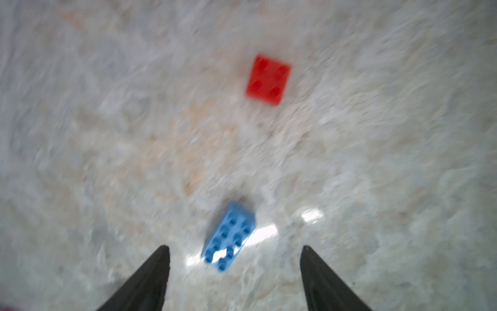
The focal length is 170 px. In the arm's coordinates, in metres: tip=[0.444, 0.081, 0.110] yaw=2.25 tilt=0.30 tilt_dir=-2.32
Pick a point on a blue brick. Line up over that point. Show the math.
Blue brick: at (235, 227)
Spot straight below the gripper: (243, 190)
Error right in the picture: about -0.007 m
Error up in the picture: about -0.031 m
Picture right, in the arm's axes = (cos(yaw), sin(yaw)) = (cos(2.25), sin(2.25)) = (-0.628, 0.778)
Picture up, in the arm's axes = (-sin(yaw), cos(yaw)) = (-0.778, -0.628)
Move = error right * picture right + error up * picture up = -0.007 * (-0.628, 0.778) + (-0.031) * (-0.778, -0.628) = (0.029, 0.014) m
Target = tip + move = (0.444, 0.081) + (0.029, 0.014) = (0.473, 0.095) m
Distance to move = sqrt(0.029^2 + 0.014^2) = 0.032 m
Lined up before moving (within 0.02 m)? 0.032 >= 0.02, so no
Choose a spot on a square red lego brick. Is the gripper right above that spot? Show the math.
Square red lego brick: at (270, 75)
Spot straight below the gripper: (243, 190)
Error right in the picture: about 0.023 m
Error up in the picture: about 0.105 m
Picture right, in the arm's axes = (cos(yaw), sin(yaw)) = (cos(2.25), sin(2.25)) = (-0.628, 0.778)
Picture up, in the arm's axes = (-sin(yaw), cos(yaw)) = (-0.778, -0.628)
Move = error right * picture right + error up * picture up = 0.023 * (-0.628, 0.778) + 0.105 * (-0.778, -0.628) = (-0.096, -0.048) m
Target = tip + move = (0.444, 0.081) + (-0.096, -0.048) = (0.348, 0.033) m
Distance to move = sqrt((-0.096)^2 + (-0.048)^2) = 0.107 m
Lined up (within 0.02 m)? 0.107 >= 0.02, so no
